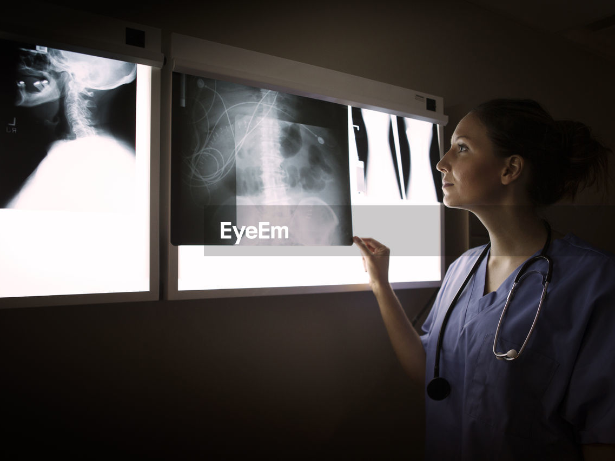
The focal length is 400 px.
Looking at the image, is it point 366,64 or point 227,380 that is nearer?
point 227,380

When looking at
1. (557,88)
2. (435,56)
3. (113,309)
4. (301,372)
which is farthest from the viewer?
(557,88)

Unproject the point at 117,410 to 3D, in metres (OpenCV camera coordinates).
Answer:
(-0.45, 0.43, 0.96)

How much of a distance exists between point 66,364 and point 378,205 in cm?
93

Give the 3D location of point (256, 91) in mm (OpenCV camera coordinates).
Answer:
(-136, -371, 1069)

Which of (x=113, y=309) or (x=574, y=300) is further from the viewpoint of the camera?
(x=113, y=309)

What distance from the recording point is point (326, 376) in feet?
4.17

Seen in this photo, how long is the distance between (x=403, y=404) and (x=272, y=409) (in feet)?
1.73

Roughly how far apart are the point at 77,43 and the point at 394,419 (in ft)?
4.69

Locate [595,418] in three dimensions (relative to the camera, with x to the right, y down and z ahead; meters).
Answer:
(0.54, 0.35, 0.75)

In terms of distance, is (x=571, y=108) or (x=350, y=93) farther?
(x=571, y=108)

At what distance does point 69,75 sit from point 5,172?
241 millimetres

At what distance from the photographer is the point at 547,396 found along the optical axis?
801mm

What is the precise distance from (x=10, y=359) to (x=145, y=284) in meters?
0.31

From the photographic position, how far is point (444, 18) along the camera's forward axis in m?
1.63

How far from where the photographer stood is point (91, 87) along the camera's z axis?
2.86 feet

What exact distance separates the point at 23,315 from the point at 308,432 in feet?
2.71

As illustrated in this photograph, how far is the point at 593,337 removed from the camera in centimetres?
78

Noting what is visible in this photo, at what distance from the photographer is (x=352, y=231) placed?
1191mm

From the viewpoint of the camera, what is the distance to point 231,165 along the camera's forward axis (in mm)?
1026

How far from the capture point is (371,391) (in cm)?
136

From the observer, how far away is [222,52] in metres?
1.04

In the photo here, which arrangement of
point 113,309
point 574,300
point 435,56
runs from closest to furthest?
point 574,300, point 113,309, point 435,56
